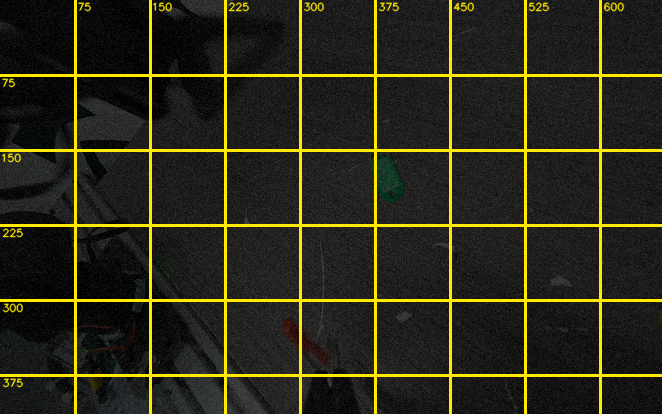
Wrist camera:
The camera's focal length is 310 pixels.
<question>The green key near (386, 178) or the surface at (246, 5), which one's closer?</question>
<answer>the green key near (386, 178)</answer>
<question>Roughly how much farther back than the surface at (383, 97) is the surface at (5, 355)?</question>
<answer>8.0 centimetres</answer>
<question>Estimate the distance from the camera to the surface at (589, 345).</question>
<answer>18.5 centimetres</answer>
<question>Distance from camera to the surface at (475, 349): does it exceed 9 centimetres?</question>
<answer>yes</answer>
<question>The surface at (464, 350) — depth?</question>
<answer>20.9 centimetres</answer>
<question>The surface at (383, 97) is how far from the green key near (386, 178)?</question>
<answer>9.6 centimetres</answer>
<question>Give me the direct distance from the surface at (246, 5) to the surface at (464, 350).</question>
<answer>56.8 centimetres</answer>
